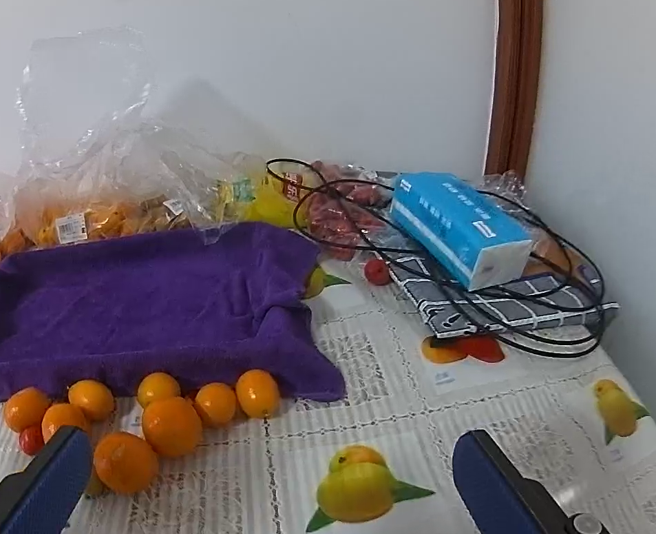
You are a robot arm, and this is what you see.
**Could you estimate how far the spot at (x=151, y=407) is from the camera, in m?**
Roughly 0.259 m.

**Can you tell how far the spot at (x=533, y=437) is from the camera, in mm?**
About 284 mm from the camera.

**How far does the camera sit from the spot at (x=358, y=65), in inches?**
Estimated at 22.6 in.

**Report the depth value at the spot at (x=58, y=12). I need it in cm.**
Its depth is about 42.5 cm.

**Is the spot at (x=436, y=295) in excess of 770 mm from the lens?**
nope

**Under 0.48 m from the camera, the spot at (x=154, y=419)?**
yep

